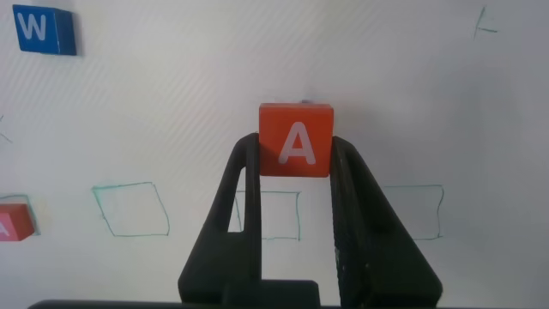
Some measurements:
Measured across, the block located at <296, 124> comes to 29 mm.
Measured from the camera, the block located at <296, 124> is 112 mm away.
